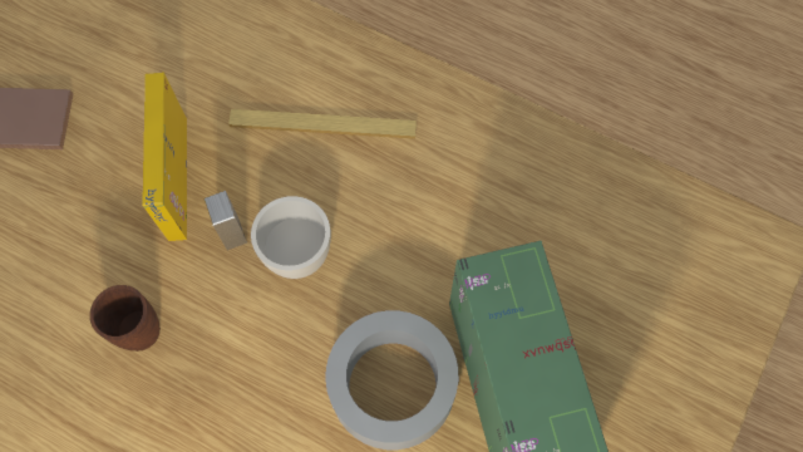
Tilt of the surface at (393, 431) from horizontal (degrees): 0
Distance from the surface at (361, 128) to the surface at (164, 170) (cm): 19.8
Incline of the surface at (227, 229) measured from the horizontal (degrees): 90
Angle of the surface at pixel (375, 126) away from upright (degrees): 90
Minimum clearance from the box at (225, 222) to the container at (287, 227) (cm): 1.0
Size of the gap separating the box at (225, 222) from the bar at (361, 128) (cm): 9.5
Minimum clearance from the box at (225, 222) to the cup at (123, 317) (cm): 8.2
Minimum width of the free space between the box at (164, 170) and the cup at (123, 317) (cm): 6.3
